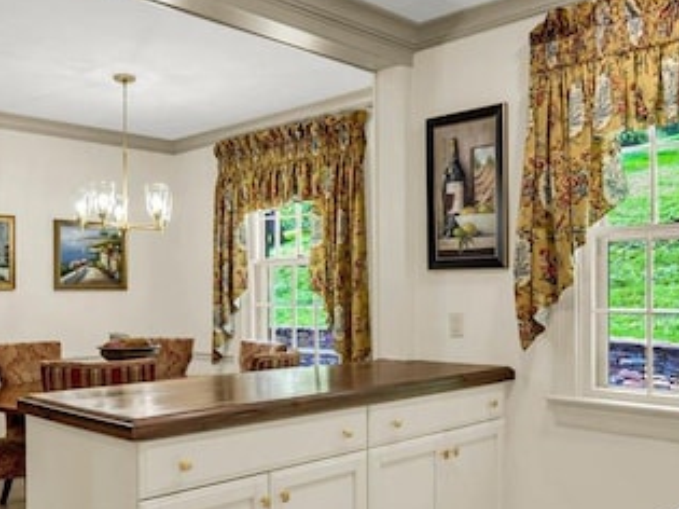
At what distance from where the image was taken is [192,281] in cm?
595

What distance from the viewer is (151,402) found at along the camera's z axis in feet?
7.36

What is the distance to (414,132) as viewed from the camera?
3.74m

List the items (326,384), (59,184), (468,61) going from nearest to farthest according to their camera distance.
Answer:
(326,384), (468,61), (59,184)

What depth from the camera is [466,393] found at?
315 centimetres

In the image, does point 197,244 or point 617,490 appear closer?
point 617,490

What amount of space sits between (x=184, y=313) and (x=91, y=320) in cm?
78

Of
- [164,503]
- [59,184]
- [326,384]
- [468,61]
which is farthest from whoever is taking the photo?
[59,184]

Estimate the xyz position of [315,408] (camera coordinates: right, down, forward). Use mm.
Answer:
(-85, 509, 2436)

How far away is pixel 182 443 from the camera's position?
2.04 metres

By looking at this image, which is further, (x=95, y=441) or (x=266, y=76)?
(x=266, y=76)

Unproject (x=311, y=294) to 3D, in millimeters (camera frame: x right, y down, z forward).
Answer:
(-212, 282, 5213)

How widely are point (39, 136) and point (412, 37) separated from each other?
303 cm

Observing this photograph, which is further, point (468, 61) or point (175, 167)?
point (175, 167)

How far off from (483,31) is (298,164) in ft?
6.11

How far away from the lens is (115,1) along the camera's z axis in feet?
10.5

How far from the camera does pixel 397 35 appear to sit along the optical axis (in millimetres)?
3612

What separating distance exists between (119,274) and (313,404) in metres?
3.75

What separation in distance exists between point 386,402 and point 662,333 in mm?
1190

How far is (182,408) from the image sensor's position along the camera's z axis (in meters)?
2.13

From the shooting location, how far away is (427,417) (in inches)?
115

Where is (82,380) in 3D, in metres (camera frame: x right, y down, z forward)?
(-1.20, 0.59, 3.33)

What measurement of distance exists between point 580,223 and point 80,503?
2175 millimetres
